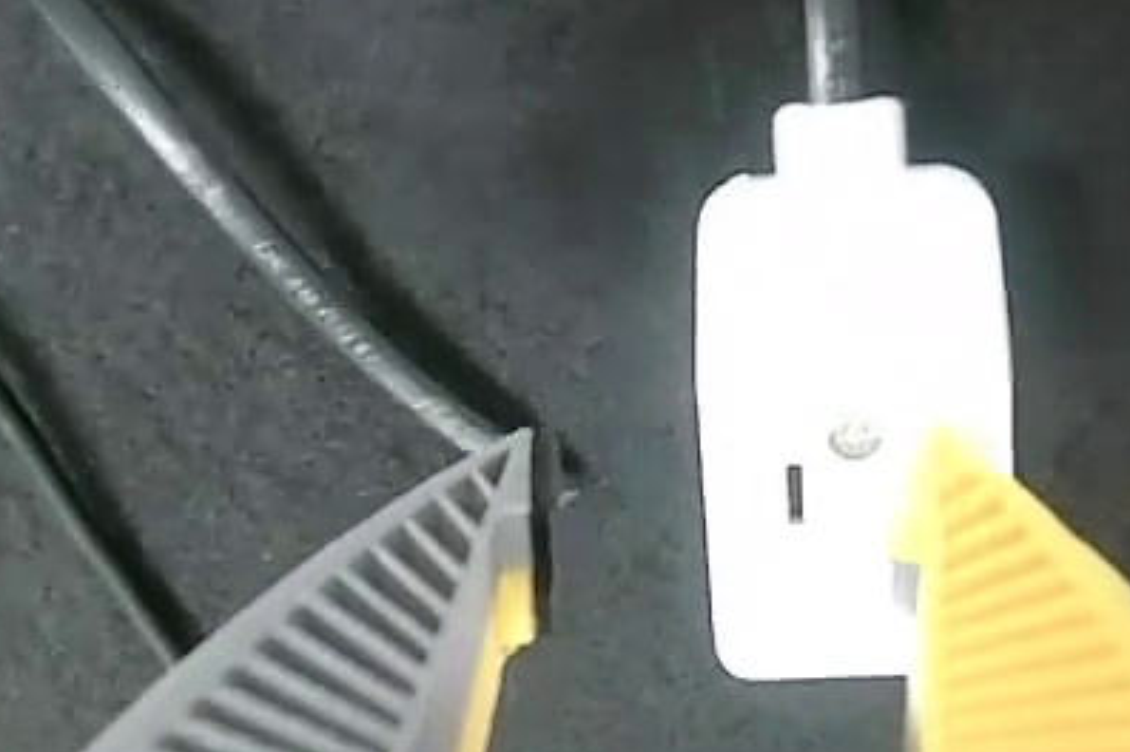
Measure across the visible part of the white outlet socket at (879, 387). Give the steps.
Actual size: about 3.0 cm
Edges: (695, 395), (1011, 383)
Apparent size = sqrt((1011 - 695)^2 + (395 - 383)^2) = 316 px
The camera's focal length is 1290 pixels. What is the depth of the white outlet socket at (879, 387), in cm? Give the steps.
Distance from the camera = focal length * actual size / apparent size = 1290 * 3.0 / 316 = 12.2 cm
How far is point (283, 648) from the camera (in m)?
0.10
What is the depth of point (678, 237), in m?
0.14
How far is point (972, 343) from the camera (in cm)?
12.2
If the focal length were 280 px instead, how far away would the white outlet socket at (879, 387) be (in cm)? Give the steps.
Distance from the camera = focal length * actual size / apparent size = 280 * 3.0 / 316 = 2.7 cm
